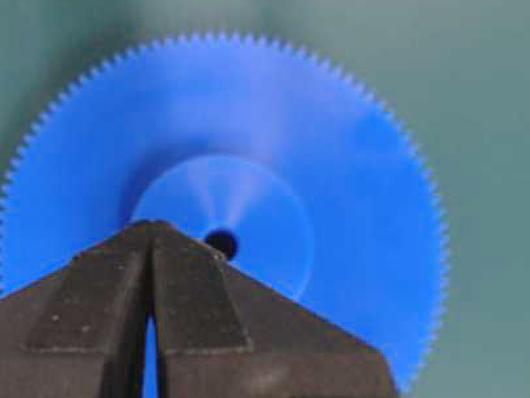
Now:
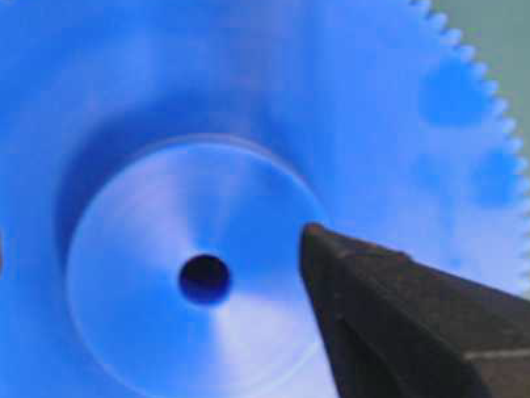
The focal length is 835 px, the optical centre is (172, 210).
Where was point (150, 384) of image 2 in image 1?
hidden
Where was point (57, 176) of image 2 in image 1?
[125, 180]
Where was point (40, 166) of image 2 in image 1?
[114, 174]
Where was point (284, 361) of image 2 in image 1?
hidden
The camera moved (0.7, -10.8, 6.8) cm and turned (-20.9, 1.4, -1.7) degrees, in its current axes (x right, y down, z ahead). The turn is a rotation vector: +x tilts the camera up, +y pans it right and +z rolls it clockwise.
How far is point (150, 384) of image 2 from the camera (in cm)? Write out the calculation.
In image 1: hidden, so can't triangulate
Depth by eye ≈ 21.5 cm
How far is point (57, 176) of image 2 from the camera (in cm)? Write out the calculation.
In image 1: (125, 180)
Lens distortion: small
Corrected for the turn = (125, 180) rotated by (20.9, -1.4, 1.7) degrees = (105, -146)
Parallax in y = -146 - 176 = -322 px
Pixels from centre = -146 - 210 = -356 px
Depth = (focal length · move down - pixels from centre · move ahead) / parallax = (835 · (-10.8) - (-356) · 6.8) / (-322) = (-9018 - (-2420.8)) / (-322) = -6597.2 / (-322) = 20.5 cm
